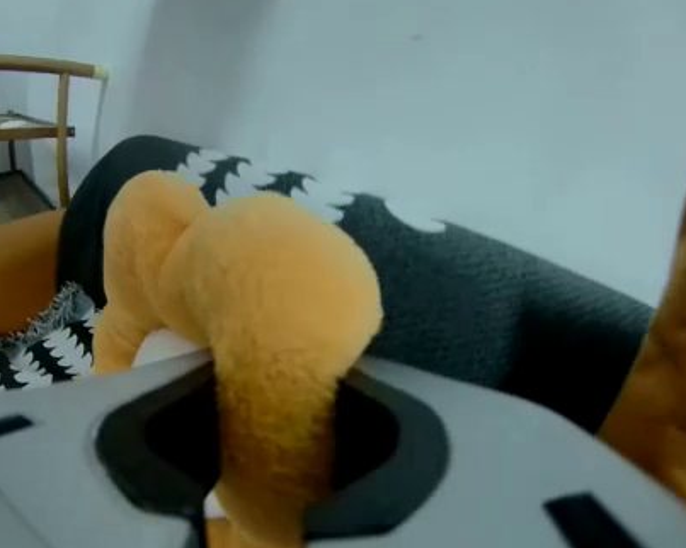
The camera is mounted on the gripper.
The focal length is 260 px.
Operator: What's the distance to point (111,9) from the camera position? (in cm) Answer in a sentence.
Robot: From where the picture was taken, point (111,9) is about 17.2 cm away.
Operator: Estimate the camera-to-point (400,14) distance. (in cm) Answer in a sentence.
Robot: From where the picture was taken, point (400,14) is about 13.6 cm away.
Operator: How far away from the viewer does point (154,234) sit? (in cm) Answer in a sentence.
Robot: In camera coordinates, point (154,234) has a depth of 10.8 cm.
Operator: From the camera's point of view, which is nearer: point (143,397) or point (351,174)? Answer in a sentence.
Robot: Of point (143,397) and point (351,174), nearest the camera position is point (143,397).
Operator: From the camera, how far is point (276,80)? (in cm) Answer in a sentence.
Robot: From where the picture was taken, point (276,80) is about 18.5 cm away.
